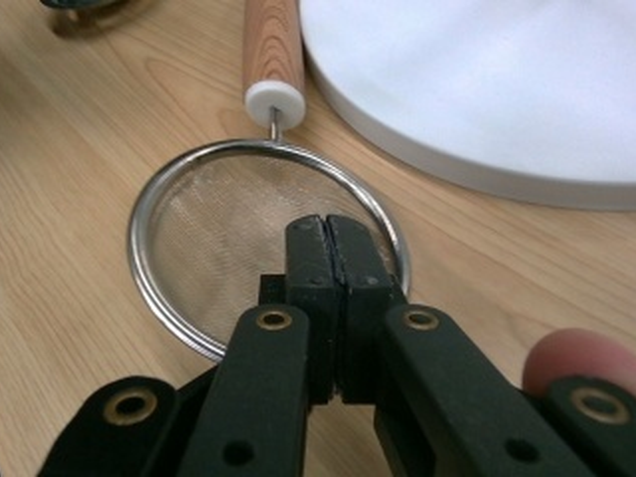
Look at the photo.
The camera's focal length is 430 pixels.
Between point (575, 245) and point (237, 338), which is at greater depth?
Point (575, 245), it's more distant.
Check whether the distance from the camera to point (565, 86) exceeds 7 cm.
yes
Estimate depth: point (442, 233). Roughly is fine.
Point (442, 233) sits about 13 cm away.
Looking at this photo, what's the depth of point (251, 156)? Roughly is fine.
Approximately 12 cm.
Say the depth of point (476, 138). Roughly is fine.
Close to 13 cm.
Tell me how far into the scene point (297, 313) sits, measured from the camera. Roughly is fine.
7 cm from the camera.
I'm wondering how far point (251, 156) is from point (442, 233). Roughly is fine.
Straight line: 6 cm.
